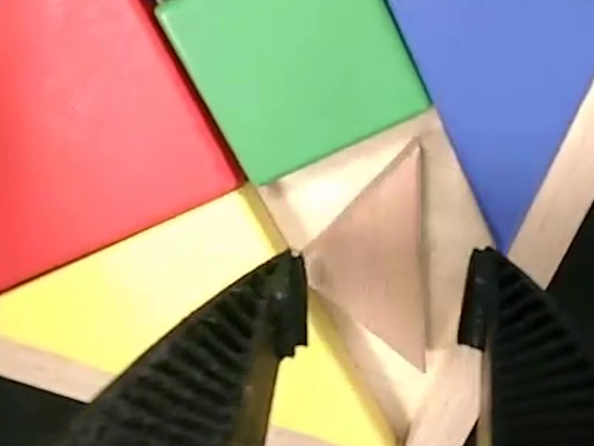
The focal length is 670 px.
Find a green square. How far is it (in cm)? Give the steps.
Position in the image: (294, 48)
Endpoints: (198, 93), (385, 6)
Apparent size = √((385 - 198)² + (93 - 6)²) = 206 px
Real size ≈ 3.6 cm
Depth = focal length · real size / apparent size = 670 · 3.6 / 206 = 11.7 cm
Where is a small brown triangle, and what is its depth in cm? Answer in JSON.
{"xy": [374, 263], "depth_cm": 12.8}
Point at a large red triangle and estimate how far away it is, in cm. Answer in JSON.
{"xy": [86, 123], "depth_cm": 12.2}
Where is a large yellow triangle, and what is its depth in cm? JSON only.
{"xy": [145, 301], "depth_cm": 13.6}
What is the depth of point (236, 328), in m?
0.11
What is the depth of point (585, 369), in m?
0.10
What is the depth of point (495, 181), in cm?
12.5
